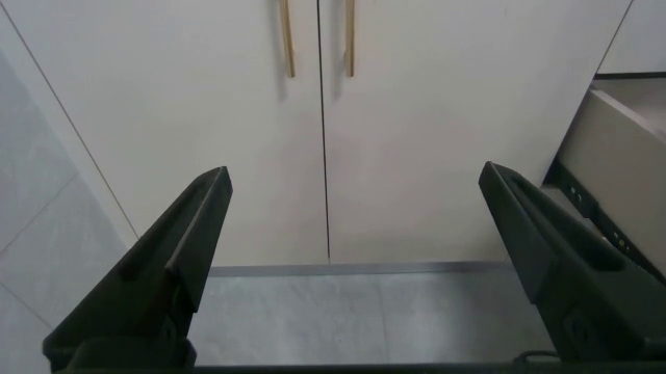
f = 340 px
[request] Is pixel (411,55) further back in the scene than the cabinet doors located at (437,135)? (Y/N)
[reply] N
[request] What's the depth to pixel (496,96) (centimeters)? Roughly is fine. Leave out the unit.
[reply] 50
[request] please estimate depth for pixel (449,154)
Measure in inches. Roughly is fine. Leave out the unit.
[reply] 22
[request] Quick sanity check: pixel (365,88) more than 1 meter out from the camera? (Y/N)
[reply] N
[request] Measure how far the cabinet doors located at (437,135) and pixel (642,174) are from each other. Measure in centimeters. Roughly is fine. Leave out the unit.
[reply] 26
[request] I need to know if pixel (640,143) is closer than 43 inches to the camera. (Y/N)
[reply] Y
